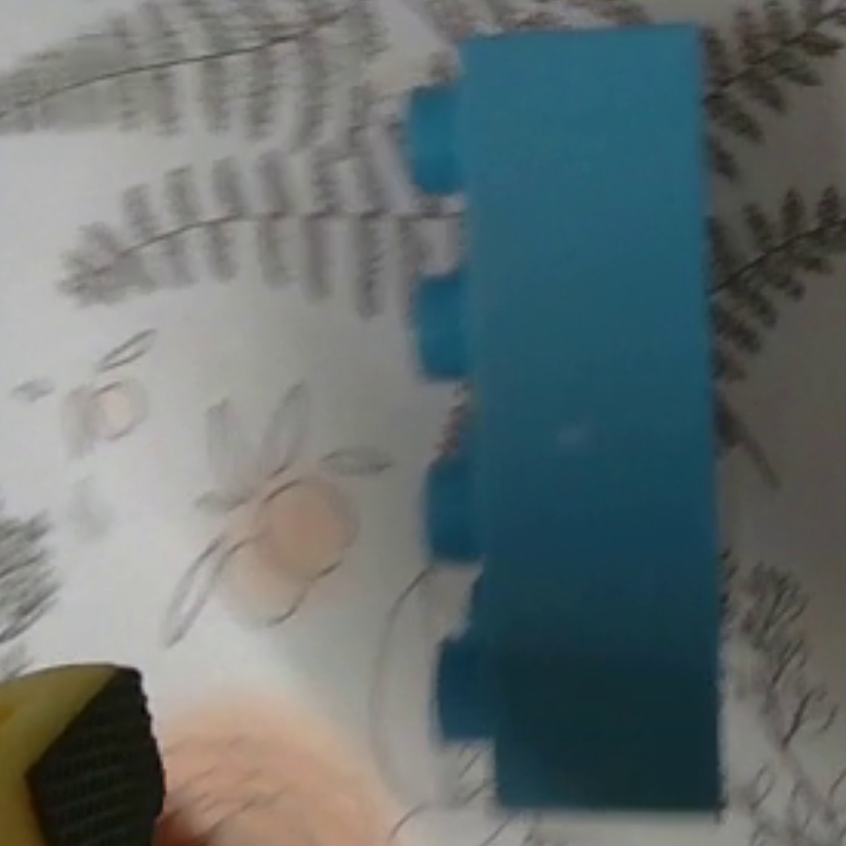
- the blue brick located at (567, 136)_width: 1.9 cm
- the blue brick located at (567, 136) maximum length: 6.2 cm
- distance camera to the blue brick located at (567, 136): 9.4 cm
